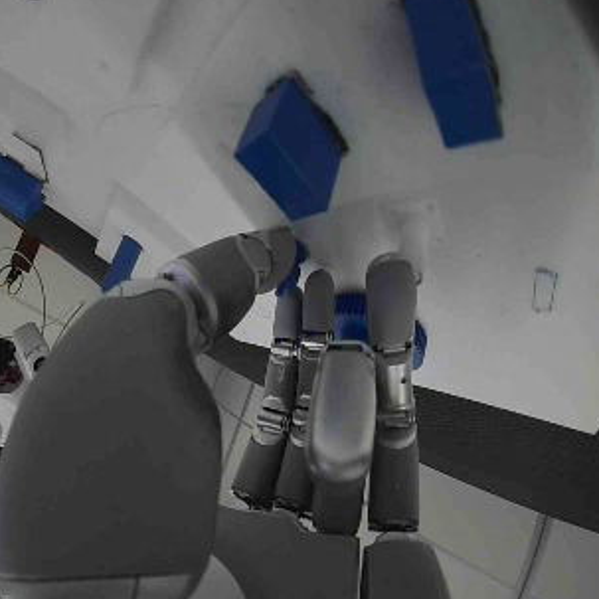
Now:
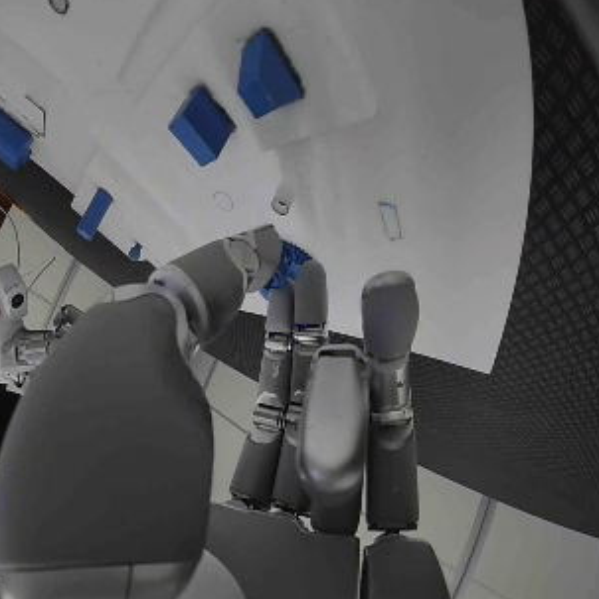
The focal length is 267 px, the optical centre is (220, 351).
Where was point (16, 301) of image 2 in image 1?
[39, 364]
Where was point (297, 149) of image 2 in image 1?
[439, 187]
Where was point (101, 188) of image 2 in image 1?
[127, 236]
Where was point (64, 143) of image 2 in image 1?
[77, 184]
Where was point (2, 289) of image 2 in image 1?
[23, 354]
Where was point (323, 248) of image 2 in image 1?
[436, 311]
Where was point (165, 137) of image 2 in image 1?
[213, 167]
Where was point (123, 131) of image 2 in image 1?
[149, 163]
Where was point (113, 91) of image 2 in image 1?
[130, 107]
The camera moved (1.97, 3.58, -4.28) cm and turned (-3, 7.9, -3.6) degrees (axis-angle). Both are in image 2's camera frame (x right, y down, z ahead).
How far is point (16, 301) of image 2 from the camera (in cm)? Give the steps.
In image 1: (39, 364)
Lens distortion: too large to triangulate
Depth ~ 26.3 cm
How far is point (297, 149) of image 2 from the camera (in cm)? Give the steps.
In image 1: (439, 187)
Lens distortion: too large to triangulate
Depth ~ 10.1 cm
